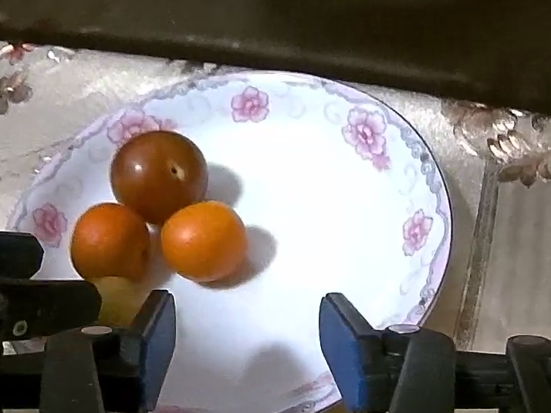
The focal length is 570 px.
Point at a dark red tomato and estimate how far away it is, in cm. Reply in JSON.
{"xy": [158, 174], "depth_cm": 23.2}
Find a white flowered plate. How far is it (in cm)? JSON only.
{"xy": [338, 192], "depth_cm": 24.6}
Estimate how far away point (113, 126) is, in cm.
27.4
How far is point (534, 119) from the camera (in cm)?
25.8
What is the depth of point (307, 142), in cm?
26.5
